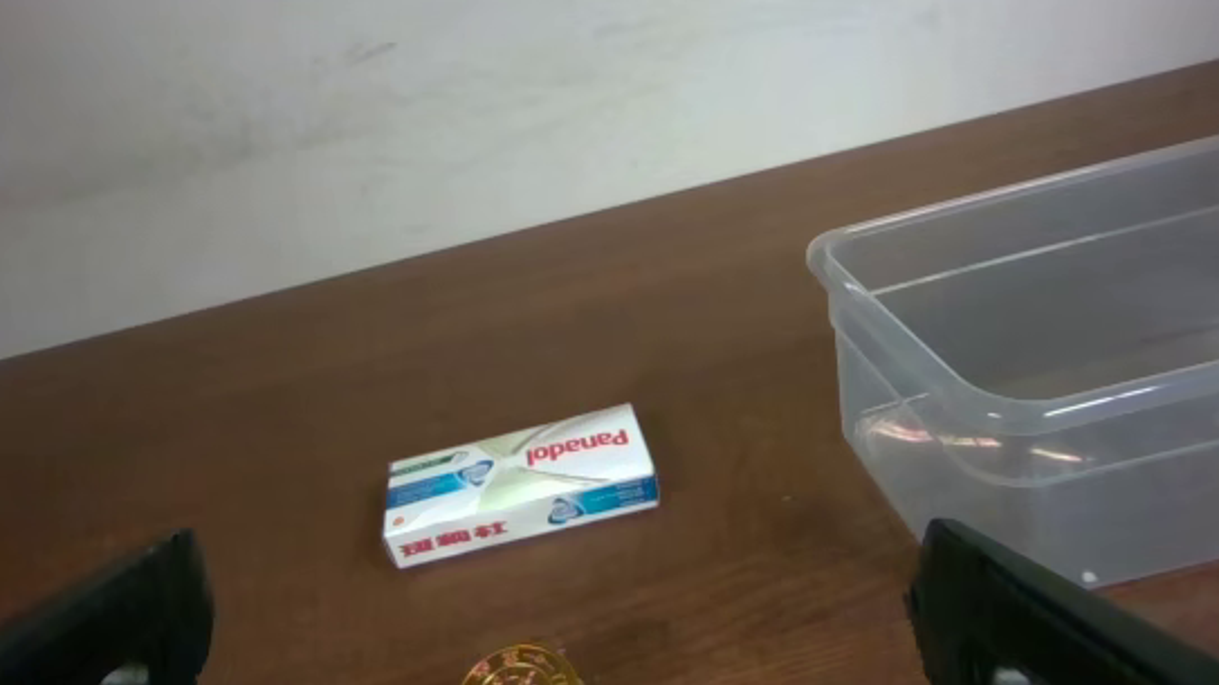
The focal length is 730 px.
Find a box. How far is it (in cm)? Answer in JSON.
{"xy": [548, 479], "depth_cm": 32.6}
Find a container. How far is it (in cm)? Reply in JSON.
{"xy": [1056, 306], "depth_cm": 33.1}
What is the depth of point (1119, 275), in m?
0.328
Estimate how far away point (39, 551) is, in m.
0.398
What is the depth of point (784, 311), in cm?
44.7
